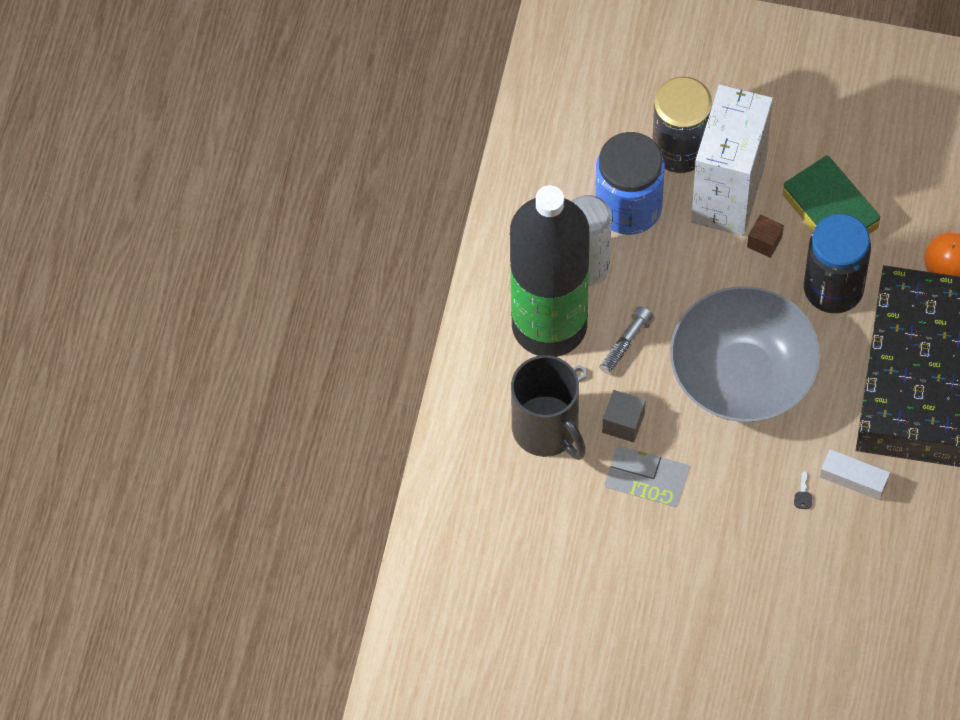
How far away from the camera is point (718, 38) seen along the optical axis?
4586 millimetres

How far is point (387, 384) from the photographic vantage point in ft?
17.312

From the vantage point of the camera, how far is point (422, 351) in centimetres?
529.7

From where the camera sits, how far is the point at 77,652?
5.117m

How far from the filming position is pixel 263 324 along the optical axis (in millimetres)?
5319

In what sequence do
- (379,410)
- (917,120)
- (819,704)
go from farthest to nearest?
(379,410), (917,120), (819,704)

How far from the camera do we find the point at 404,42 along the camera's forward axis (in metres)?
5.506

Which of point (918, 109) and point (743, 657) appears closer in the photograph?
point (743, 657)

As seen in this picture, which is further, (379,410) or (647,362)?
(379,410)

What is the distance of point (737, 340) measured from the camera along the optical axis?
14.474ft

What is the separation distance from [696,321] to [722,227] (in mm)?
137

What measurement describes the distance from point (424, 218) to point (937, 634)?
4.475ft

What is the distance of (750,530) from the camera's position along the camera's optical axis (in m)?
4.316

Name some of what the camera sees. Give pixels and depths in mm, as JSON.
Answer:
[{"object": "cube", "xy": [623, 416], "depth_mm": 4336}, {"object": "bottle", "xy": [549, 274], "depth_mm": 4218}]

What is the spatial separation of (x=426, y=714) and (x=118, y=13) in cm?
164.5

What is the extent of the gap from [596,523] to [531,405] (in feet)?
0.530

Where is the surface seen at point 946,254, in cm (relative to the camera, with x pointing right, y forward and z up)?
(53.4, 439.8, 12.1)

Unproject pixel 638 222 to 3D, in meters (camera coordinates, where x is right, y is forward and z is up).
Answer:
(0.183, 4.444, 0.159)
